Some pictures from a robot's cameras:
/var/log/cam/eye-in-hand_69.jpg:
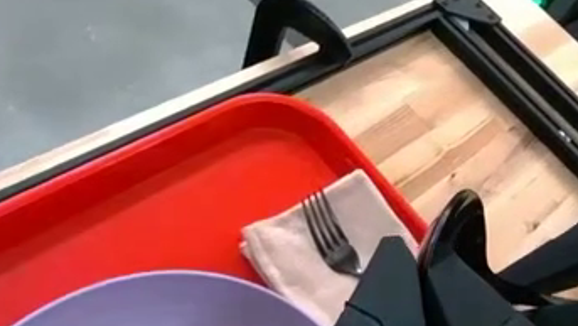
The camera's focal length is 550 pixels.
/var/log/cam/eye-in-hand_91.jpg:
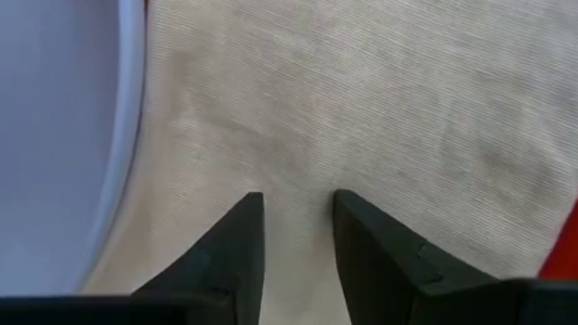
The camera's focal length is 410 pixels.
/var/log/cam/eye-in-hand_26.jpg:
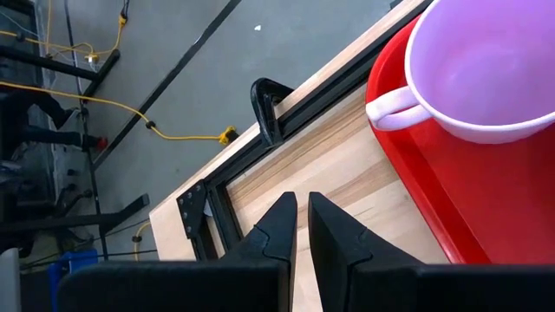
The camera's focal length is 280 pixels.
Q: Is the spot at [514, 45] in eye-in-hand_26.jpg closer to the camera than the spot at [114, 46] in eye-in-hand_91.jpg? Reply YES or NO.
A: NO
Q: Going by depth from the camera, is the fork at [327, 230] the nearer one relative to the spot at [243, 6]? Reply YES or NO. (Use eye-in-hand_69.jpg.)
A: YES
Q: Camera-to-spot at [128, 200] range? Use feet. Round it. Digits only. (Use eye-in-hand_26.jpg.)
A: 7
